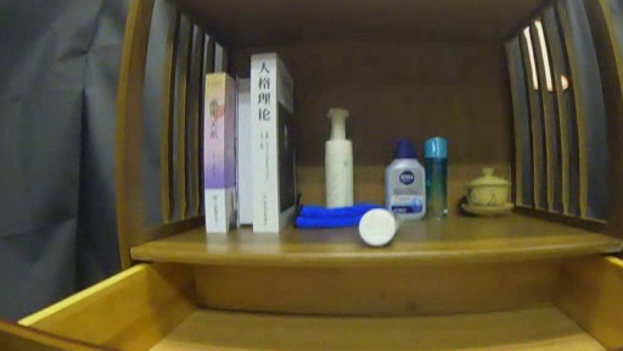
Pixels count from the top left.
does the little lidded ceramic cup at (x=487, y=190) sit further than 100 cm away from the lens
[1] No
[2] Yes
1
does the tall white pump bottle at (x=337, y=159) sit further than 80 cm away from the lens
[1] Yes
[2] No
2
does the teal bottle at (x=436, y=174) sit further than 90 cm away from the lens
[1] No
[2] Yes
1
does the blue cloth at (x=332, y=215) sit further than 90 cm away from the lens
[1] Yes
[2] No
2
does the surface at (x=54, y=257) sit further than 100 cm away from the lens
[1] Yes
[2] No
2
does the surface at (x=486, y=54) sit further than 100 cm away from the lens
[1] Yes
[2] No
2
